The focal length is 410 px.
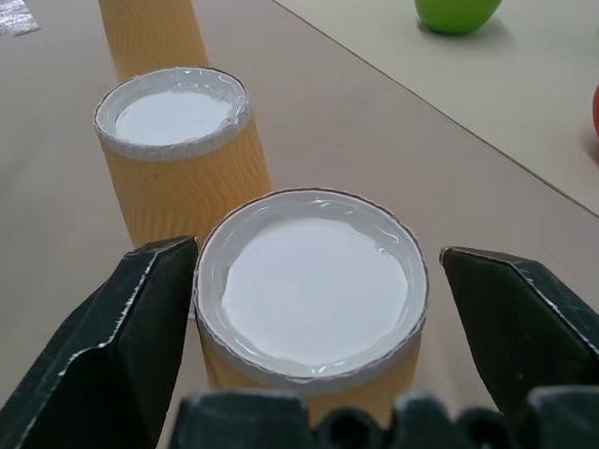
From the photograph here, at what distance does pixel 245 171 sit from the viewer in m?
0.143

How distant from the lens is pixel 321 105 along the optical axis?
0.311m

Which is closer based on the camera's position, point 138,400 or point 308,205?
point 138,400

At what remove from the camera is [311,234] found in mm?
105

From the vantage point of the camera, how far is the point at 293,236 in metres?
0.104

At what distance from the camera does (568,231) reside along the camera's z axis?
0.220 m

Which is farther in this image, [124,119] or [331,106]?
[331,106]

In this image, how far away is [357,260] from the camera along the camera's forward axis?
99mm

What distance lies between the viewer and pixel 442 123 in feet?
0.959

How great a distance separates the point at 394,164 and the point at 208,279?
195mm

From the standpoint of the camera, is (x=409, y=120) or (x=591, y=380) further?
(x=409, y=120)

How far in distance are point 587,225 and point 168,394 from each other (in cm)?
23.6

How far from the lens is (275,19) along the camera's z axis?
0.433 m

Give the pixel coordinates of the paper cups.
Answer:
(313, 294)

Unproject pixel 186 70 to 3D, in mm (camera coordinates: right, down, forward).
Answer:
(-43, -59, 155)

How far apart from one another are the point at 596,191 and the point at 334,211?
0.701 ft

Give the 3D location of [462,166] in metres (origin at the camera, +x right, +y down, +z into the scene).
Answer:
(0.103, -0.037, 0.259)
